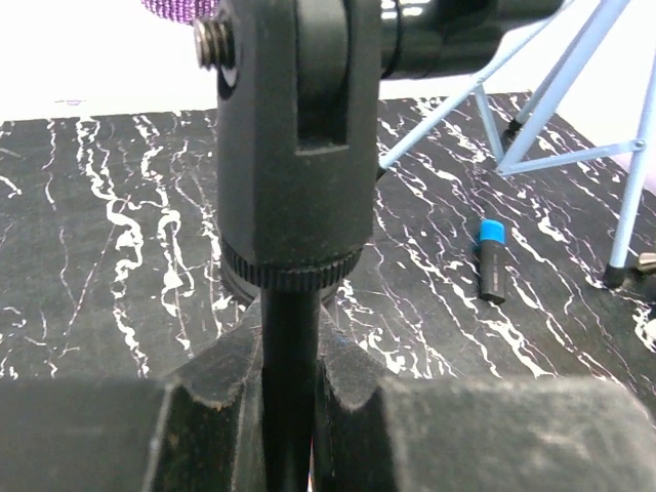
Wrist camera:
Please estimate how far the thin black mic mount seen at (292, 317) lies from the surface at (454, 216). I need it in centimeters.
46.7 cm
Identify the one closer to the camera: the thin black mic mount seen at (292, 317) or the surface at (16, 313).
the thin black mic mount seen at (292, 317)
Calculate the distance from the surface at (489, 328) to the surface at (58, 78). I need it in centimeters.
52.3 cm
Find the distance between the surface at (543, 302) and the camera. I need it in centimeters.
46.4 cm
Estimate the camera's range to the surface at (72, 281). I need it in centimeters.
34.9 cm
How far off is the surface at (469, 210) from whoever took this picture? I need it in centimeters.
53.7 cm
